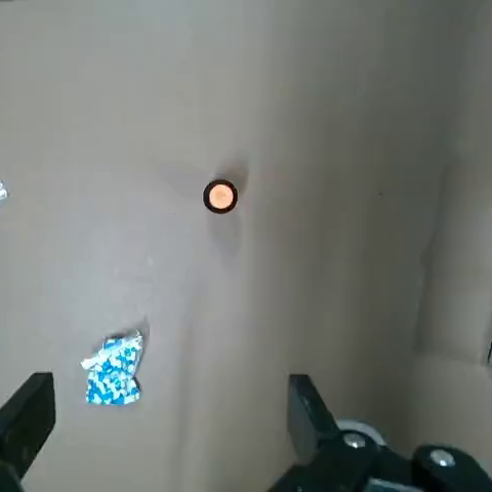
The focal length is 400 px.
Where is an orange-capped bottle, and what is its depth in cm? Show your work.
Location: (220, 196)
Edges: (203, 196), (238, 196)
Size in the image = 238 - 203 = 35 px
Physical size ≈ 4.4 cm
Distance from the camera = focal length * physical size / size in the image = 400 * 4.4 / 35 = 50.3 cm
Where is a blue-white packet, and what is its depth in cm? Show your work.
Location: (113, 369)
Edges: (112, 336), (112, 405)
Size in the image = 405 - 336 = 69 px
Physical size ≈ 10.6 cm
Distance from the camera = focal length * physical size / size in the image = 400 * 10.6 / 69 = 61.4 cm
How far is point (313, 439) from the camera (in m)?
0.107
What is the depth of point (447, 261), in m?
0.585
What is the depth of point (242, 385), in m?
0.619
